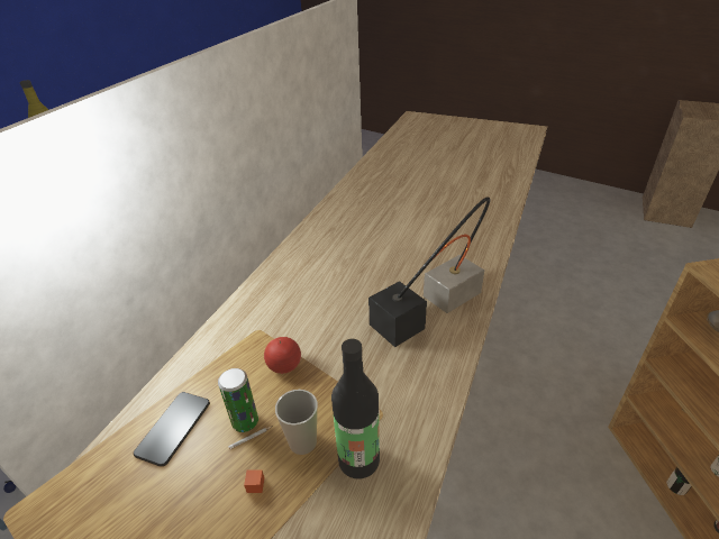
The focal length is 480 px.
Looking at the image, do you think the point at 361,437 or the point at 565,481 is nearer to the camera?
the point at 361,437

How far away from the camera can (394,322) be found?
3.456 feet

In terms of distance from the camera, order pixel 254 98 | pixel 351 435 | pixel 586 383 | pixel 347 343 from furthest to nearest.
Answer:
pixel 586 383 > pixel 254 98 > pixel 351 435 > pixel 347 343

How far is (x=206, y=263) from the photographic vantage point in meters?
1.537

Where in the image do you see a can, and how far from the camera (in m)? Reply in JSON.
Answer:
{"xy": [238, 400], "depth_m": 0.875}

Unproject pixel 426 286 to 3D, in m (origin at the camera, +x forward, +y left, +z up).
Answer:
(1.209, -0.169, -0.044)

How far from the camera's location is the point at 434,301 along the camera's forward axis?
120.7 cm

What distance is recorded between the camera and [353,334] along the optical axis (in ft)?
3.744

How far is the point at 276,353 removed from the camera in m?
1.008

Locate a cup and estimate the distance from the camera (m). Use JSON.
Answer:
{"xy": [297, 412], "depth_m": 0.905}

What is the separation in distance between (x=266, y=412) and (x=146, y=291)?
579 mm

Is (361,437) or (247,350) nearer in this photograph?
(361,437)

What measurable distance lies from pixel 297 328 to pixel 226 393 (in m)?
0.324

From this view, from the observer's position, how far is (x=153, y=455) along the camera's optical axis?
2.938 feet

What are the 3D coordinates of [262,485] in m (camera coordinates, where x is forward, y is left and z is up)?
(0.842, 0.171, -0.380)

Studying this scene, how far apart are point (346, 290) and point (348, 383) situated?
555mm

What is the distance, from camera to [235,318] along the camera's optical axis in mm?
1199

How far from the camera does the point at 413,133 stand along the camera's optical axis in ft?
6.888

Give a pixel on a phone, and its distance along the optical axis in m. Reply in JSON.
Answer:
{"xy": [171, 429], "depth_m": 0.939}

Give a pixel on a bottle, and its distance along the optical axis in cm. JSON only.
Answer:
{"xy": [356, 416], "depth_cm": 74.1}

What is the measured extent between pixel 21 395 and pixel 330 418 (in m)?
0.685
